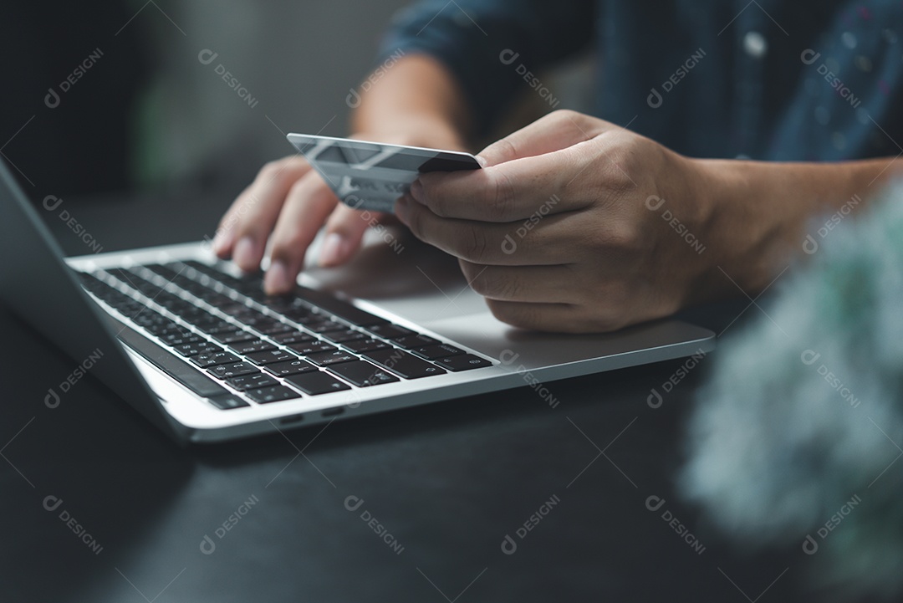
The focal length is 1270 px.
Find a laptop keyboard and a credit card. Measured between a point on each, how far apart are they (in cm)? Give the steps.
Laptop keyboard: pixel (263, 336), depth ~ 53.8 cm
Credit card: pixel (374, 168), depth ~ 52.2 cm
Gap in the image plane ~ 8.4 cm
Depth gap = 53.8 - 52.2 = 1.6 cm
Straight-line distance = sqrt(gap in the image plane**2 + depth gap**2) = sqrt(8.4**2 + 1.6**2) = 8.6 cm
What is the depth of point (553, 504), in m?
0.41
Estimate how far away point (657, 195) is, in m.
0.54
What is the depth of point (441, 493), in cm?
41.8
